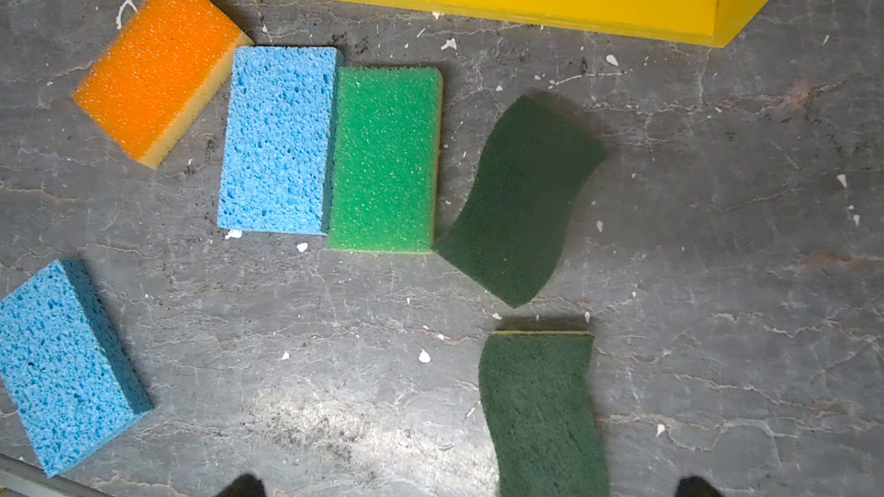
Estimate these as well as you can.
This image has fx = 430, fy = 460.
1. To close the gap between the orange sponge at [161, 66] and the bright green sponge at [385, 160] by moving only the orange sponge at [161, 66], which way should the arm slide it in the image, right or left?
right
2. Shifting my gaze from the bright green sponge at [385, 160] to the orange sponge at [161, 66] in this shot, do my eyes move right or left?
left
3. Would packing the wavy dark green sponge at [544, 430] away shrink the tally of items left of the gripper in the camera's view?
no
